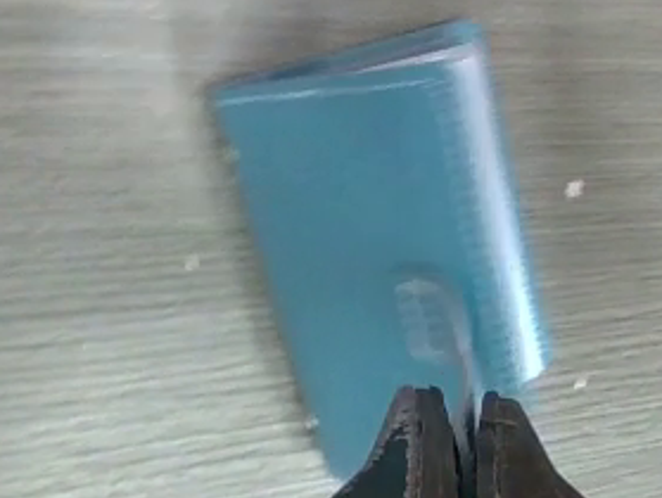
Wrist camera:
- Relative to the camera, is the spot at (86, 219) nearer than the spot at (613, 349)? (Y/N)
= Y
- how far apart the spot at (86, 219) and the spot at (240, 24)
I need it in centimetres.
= 6.0
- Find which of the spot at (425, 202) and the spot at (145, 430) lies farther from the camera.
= spot at (145, 430)
